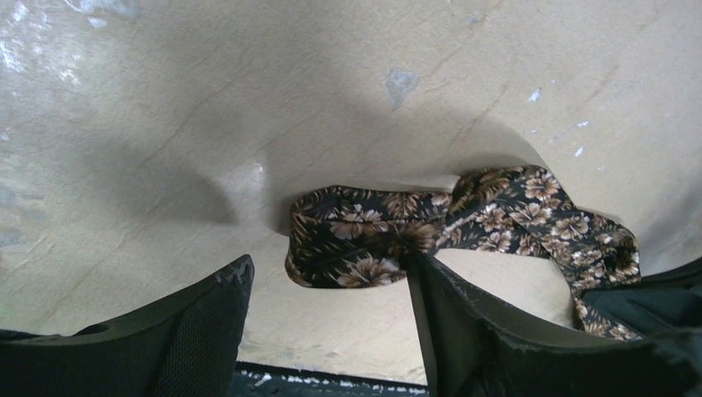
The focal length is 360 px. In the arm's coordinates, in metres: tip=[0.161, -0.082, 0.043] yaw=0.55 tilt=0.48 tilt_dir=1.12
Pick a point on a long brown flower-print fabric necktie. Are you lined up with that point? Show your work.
Long brown flower-print fabric necktie: pixel (507, 212)
Spot straight below the gripper: (337, 261)
Gap right in the image: about 0.116 m
Gap up in the image: about -0.019 m (as if seen from straight overhead; perspective puts the point's pixel above the landing spot)
Image right, in the arm's axes = (cos(yaw), sin(yaw)) = (cos(0.55), sin(0.55)) = (0.853, 0.523)
Image up, in the arm's axes = (-sin(yaw), cos(yaw)) = (-0.523, 0.853)
Move = gap right * image right + gap up * image up = 0.116 * (0.853, 0.523) + (-0.019) * (-0.523, 0.853) = (0.109, 0.044) m
Target = tip + move = (0.161, -0.082) + (0.109, 0.044) = (0.270, -0.038) m
Distance to move = sqrt(0.109^2 + 0.044^2) = 0.118 m
Lined up (within 0.02 m)? 0.118 >= 0.02, so no
